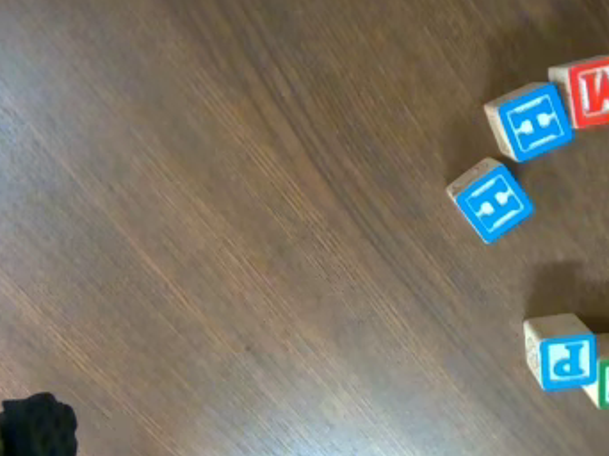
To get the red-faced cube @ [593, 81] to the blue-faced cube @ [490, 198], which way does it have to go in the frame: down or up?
down
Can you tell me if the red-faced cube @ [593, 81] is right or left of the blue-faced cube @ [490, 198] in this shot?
right
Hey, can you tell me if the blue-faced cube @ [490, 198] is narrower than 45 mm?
yep
